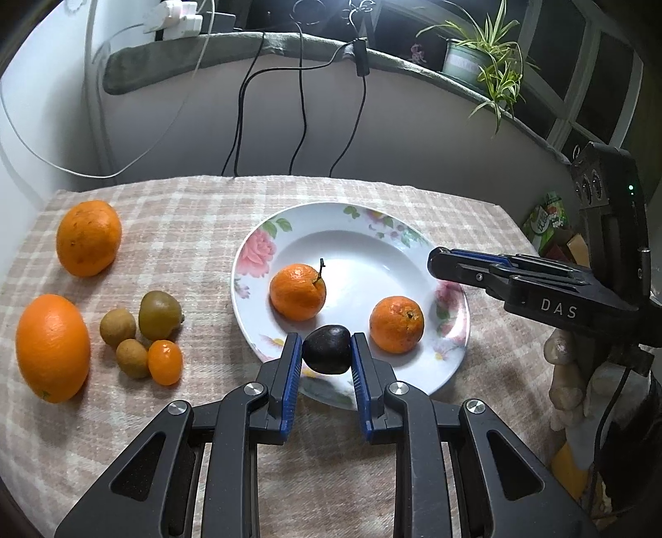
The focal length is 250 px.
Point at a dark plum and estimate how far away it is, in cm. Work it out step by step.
Location: (326, 350)
Edge pixels: (327, 325), (327, 375)
Size in the image = 375 - 325 = 50 px
Actual size ≈ 2.4 cm
Distance from the camera = focal length × actual size / size in the image = 250 × 2.4 / 50 = 12.0 cm
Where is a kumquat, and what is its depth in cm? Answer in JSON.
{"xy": [165, 361], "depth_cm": 12.2}
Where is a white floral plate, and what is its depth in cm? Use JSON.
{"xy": [372, 231], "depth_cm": 22.9}
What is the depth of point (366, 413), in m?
0.071
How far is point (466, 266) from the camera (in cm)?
14.9
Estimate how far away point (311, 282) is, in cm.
15.8
